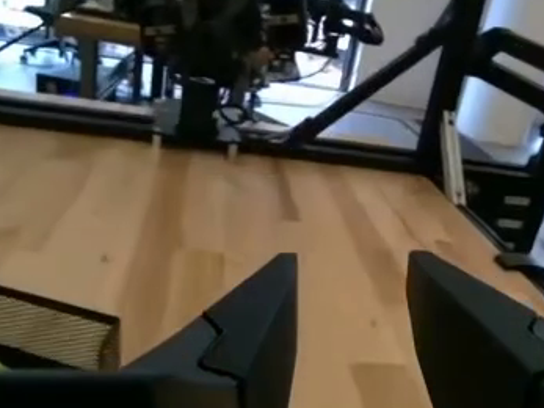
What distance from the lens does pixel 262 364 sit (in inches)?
2.67

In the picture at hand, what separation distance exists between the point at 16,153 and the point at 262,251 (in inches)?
13.44

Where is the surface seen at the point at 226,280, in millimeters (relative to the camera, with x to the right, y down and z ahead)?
(-38, 65, 442)

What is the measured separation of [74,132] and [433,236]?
0.504m

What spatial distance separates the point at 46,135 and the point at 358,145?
0.459 m

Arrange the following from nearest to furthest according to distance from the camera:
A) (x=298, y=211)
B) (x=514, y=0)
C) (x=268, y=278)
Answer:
(x=268, y=278), (x=298, y=211), (x=514, y=0)

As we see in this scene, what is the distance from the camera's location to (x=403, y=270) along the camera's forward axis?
19.82 inches

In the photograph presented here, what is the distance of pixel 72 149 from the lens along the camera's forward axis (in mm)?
669

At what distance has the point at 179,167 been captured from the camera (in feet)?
2.194

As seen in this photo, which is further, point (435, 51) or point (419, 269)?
point (435, 51)

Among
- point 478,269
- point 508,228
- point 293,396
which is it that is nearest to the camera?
point 293,396

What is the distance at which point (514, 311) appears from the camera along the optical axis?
0.074 meters

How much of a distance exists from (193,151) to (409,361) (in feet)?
1.511

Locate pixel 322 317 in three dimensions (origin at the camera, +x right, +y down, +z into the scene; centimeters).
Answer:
(4.1, 9.2, 41.3)

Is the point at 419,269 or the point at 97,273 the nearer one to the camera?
the point at 419,269

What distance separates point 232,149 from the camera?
29.03 inches

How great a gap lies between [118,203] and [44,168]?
11.8 cm

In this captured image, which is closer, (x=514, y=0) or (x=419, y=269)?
(x=419, y=269)

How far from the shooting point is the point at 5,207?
19.75 inches

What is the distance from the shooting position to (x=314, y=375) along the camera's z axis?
1.148 feet

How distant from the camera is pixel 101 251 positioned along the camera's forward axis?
456 mm

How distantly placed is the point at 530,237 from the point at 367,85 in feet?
1.326

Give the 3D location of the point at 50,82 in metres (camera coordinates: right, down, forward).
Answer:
(-1.062, -0.588, 2.511)
